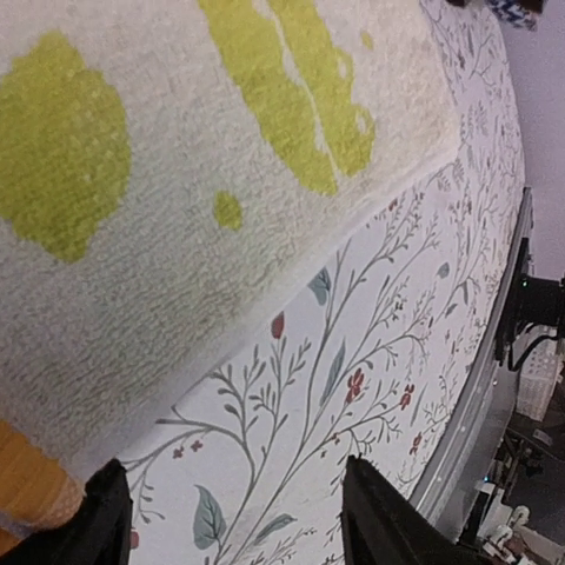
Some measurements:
The towel seen at (x=155, y=177) is positioned to the gripper's left.
The approach depth from the fingertips to the towel seen at (x=155, y=177) is about 30 millimetres.
